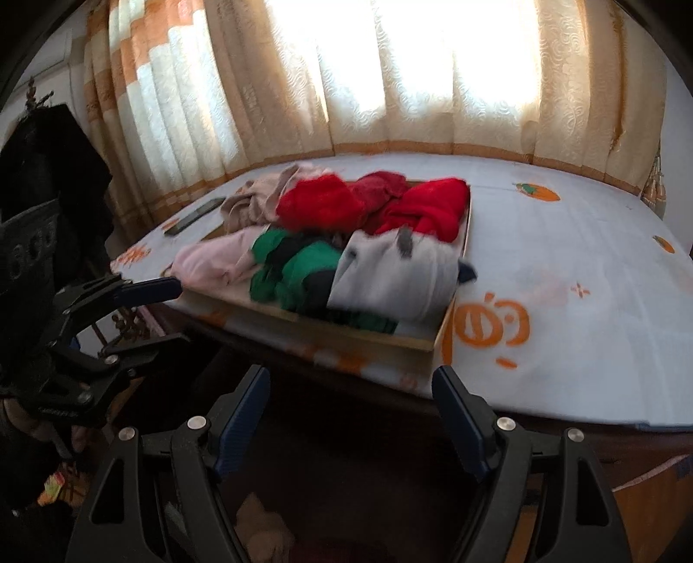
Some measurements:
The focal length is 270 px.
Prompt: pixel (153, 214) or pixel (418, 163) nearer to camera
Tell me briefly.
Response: It's pixel (418, 163).

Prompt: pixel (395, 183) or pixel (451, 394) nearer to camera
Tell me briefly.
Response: It's pixel (451, 394).

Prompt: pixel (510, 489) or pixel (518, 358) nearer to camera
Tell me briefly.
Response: It's pixel (510, 489).

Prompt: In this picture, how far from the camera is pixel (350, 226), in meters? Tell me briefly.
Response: I'd estimate 0.213 meters.

